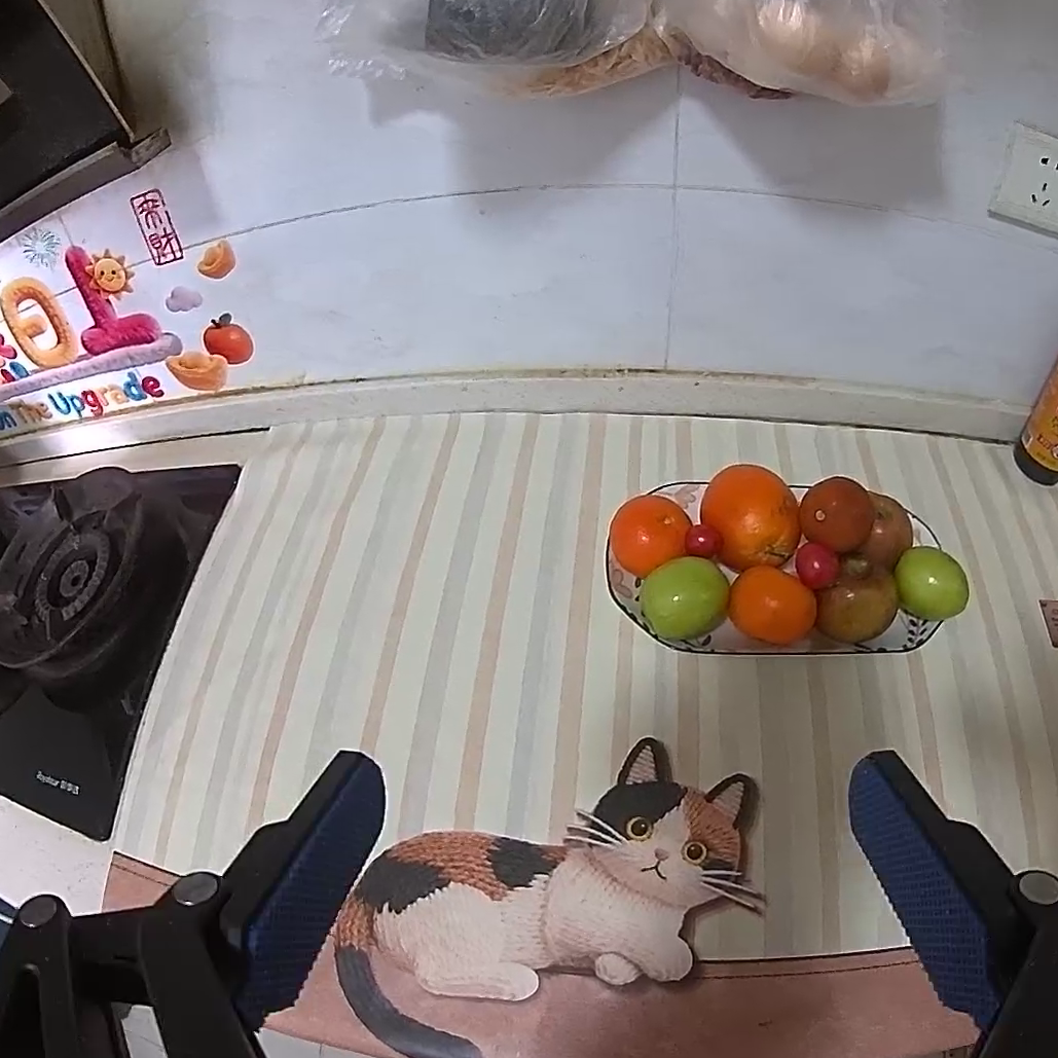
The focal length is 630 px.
(1) If the image were rotated 180 degrees in its own plane, which side of the big orange at (749, 504) would the printed cat be on, right or left? Return JSON.
Solution: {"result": "right"}
(2) If the big orange at (749, 504) and the printed cat swapped places, which way would the printed cat have to move across the image, right or left? Return JSON.
Solution: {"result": "right"}
(3) If the camera pans steadily, which direction, left or right, keeps the oval fruit bowl at (908, 633) in view the longest? Return JSON.
Solution: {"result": "right"}
